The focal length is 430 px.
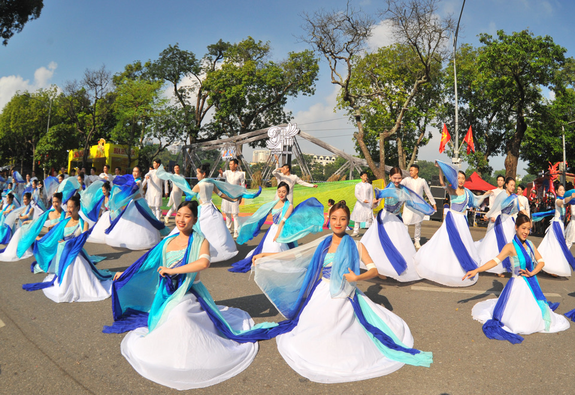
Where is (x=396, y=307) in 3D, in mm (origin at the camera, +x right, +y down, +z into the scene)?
(1440, 1448, 5598)

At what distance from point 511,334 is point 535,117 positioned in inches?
1045

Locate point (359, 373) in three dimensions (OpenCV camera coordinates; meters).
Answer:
(0.60, 1.47, 3.54)

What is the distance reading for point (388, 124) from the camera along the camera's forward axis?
97.2 ft

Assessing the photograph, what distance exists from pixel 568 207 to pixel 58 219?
1134cm

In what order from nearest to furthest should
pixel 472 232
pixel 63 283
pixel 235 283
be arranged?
1. pixel 63 283
2. pixel 235 283
3. pixel 472 232

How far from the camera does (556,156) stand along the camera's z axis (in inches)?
1246

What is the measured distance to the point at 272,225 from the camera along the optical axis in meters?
7.33

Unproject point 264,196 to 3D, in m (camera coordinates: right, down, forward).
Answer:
(-1.05, -0.07, 19.36)

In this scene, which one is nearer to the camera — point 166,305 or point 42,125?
point 166,305

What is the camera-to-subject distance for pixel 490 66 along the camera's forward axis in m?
23.9

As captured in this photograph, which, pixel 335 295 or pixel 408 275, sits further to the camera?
pixel 408 275

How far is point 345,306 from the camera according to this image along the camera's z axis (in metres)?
3.89

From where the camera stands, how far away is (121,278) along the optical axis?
4.40m

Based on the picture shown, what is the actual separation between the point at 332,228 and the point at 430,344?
63.3 inches

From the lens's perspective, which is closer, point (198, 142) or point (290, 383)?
point (290, 383)

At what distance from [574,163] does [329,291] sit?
34862mm

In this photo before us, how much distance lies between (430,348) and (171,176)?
22.3ft

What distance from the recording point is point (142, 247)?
8.96 meters

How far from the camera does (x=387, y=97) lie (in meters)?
28.8

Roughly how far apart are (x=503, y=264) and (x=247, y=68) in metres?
30.4

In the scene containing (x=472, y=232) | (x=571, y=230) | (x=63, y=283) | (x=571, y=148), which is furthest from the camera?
(x=571, y=148)

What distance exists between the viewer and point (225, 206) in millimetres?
11828
